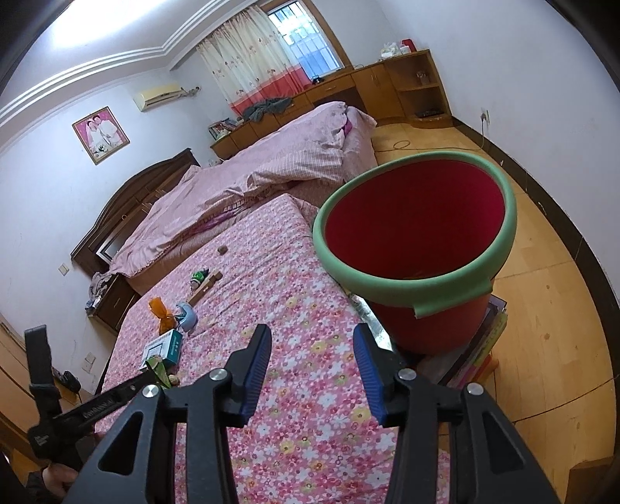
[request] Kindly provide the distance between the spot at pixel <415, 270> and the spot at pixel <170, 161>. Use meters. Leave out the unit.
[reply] 3.05
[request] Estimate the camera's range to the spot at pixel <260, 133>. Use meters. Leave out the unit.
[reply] 2.84
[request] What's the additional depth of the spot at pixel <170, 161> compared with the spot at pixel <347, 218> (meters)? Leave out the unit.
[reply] 2.03
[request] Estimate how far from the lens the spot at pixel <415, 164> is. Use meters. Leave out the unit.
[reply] 0.31
